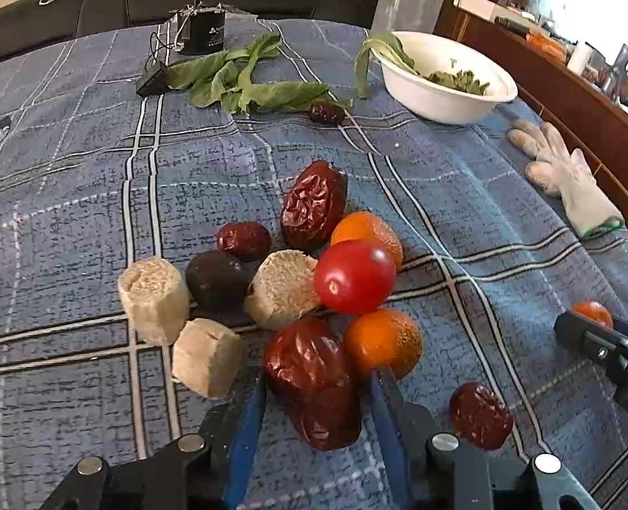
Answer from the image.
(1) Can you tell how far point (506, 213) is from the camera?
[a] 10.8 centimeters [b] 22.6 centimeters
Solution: b
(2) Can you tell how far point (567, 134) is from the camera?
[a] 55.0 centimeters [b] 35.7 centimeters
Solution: a
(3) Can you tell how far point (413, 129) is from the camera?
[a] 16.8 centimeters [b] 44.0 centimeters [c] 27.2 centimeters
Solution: c
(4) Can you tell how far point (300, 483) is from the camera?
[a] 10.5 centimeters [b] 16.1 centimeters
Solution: a
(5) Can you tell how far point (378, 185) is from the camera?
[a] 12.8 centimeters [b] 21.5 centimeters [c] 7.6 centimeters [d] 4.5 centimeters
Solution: b
